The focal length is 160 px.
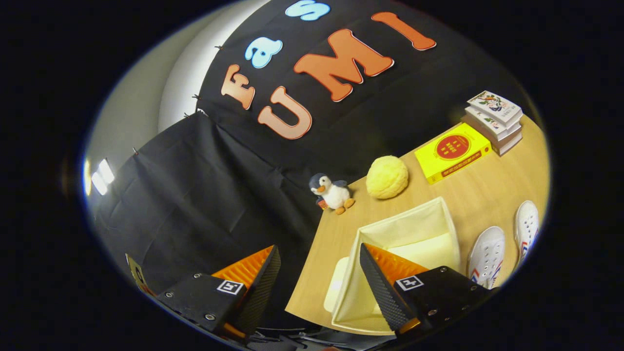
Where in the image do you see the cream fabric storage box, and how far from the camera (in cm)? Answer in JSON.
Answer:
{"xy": [441, 215], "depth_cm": 21.9}

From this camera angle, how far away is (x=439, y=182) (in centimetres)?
39.2

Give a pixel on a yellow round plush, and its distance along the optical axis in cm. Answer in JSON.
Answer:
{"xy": [387, 177], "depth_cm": 47.3}

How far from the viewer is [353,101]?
611mm

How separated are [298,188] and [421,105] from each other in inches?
36.72

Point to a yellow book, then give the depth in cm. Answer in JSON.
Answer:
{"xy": [452, 151], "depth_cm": 36.6}

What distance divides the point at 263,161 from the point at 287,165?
6.96 inches

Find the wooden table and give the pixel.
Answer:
[492,190]

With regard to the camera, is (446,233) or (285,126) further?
(285,126)

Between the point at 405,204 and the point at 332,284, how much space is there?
14.56 inches

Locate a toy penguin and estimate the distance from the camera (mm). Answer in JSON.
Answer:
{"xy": [331, 193], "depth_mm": 674}

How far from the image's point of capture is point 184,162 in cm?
75.7

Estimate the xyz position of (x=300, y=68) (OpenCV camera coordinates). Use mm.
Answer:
(-80, -591, 544)

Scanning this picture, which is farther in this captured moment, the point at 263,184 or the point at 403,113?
the point at 263,184

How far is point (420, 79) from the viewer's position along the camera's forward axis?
41.1 centimetres

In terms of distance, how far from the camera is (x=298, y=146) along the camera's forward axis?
90.1 centimetres

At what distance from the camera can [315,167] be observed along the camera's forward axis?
38.54 inches

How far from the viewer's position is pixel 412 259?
0.29 meters

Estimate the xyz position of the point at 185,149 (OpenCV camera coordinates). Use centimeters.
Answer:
(-88.9, -24.6, 77.9)

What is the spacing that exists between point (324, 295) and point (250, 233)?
65.8 cm

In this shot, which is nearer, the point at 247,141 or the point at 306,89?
the point at 306,89

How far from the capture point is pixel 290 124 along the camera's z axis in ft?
2.64
